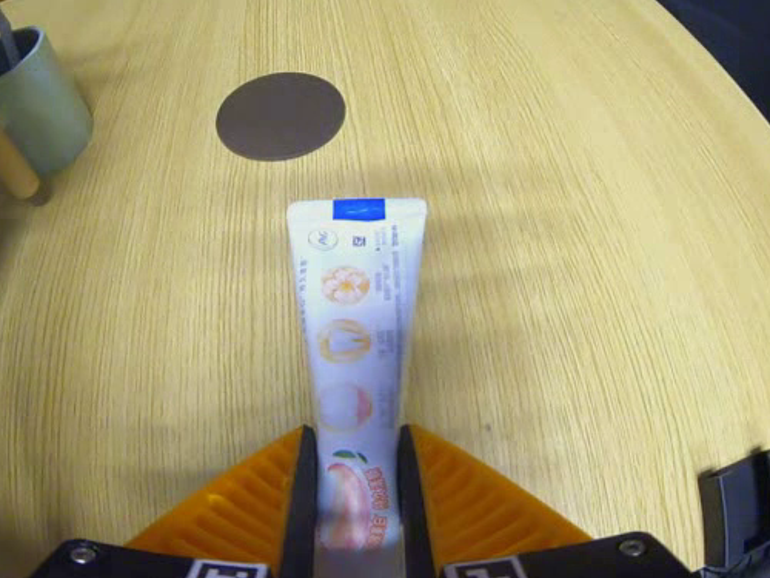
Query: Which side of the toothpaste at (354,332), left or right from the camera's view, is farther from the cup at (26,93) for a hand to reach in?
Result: right
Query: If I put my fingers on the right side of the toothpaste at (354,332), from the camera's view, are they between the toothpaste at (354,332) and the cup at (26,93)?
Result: no
